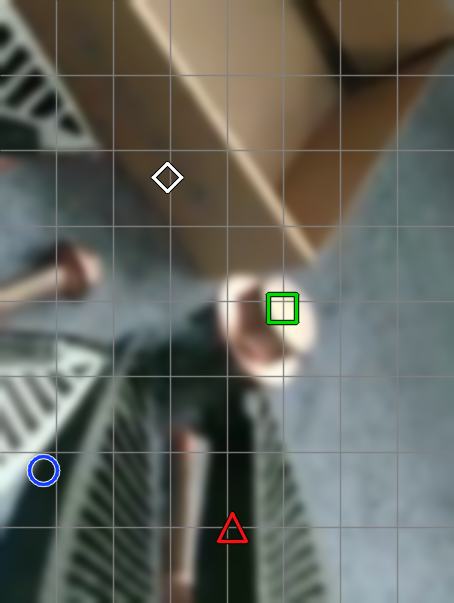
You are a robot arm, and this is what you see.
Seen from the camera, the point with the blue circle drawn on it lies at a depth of 14.4 centimetres.
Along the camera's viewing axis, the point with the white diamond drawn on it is 30.4 centimetres out.
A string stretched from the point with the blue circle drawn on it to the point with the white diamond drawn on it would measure 17.3 centimetres.
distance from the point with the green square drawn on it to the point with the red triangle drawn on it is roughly 4.0 centimetres
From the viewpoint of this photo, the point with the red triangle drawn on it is 16.7 centimetres away.
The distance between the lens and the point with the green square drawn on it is 16.0 centimetres.
